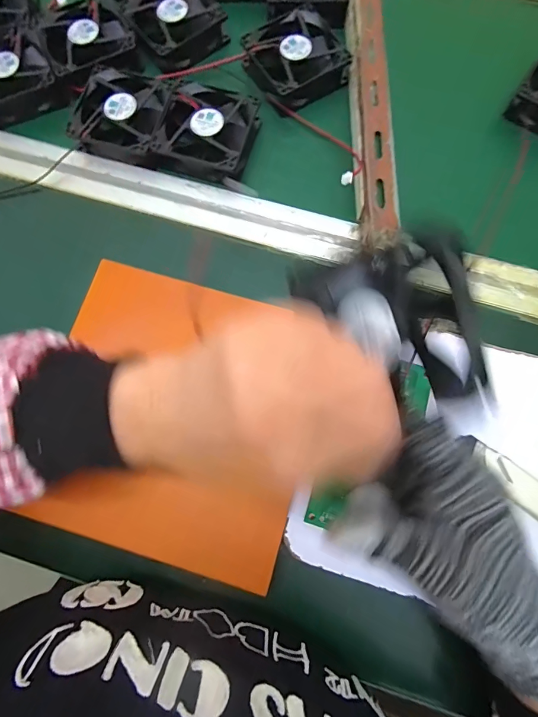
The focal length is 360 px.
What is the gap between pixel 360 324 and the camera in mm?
167

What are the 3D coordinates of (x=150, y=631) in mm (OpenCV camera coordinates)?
(-64, 148, 196)

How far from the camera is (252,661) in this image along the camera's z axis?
0.200 m

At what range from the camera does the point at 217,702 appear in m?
0.180

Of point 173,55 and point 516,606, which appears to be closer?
point 516,606

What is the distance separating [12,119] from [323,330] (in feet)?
1.317

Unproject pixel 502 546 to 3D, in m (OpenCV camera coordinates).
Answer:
(0.107, 0.086, 0.166)

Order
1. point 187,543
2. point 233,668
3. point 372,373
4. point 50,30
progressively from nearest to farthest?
point 372,373 → point 233,668 → point 187,543 → point 50,30

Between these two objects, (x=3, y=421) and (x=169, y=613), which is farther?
(x=169, y=613)

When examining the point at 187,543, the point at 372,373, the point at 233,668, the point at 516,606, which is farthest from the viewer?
the point at 187,543

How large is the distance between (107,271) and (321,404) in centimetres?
24.2

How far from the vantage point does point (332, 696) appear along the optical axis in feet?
0.648

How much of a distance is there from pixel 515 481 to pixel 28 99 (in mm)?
524

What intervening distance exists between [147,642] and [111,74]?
1.474ft

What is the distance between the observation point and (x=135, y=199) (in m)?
0.332

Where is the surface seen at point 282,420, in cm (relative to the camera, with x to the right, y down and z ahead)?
(0.5, 2.2, 12.8)

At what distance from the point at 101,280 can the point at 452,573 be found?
304mm

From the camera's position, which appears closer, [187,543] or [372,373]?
[372,373]

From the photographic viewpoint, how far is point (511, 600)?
0.160 metres

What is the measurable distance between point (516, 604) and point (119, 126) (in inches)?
17.13

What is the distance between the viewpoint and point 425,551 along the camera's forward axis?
0.169m

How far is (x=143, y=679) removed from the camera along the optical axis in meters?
0.177

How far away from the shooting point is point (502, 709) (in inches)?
8.75
